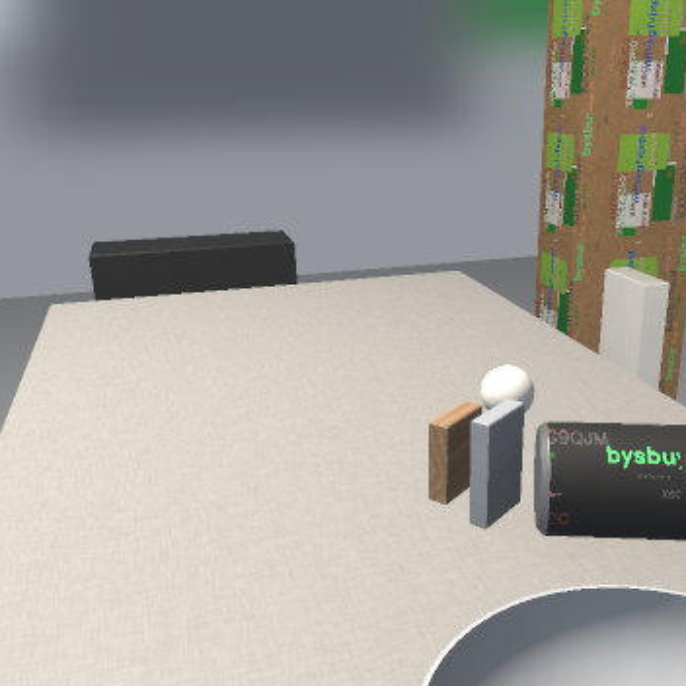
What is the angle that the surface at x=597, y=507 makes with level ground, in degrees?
90
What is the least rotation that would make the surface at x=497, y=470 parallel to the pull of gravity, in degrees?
0
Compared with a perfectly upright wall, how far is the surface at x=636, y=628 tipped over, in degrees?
16
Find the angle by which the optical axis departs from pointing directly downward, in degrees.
72
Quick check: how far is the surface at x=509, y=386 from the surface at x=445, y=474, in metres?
0.147
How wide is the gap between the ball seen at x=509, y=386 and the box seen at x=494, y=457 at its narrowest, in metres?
0.120
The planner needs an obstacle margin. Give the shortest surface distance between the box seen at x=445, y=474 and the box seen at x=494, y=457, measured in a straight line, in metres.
0.026
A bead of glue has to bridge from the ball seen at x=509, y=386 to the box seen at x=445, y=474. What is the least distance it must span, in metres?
0.092
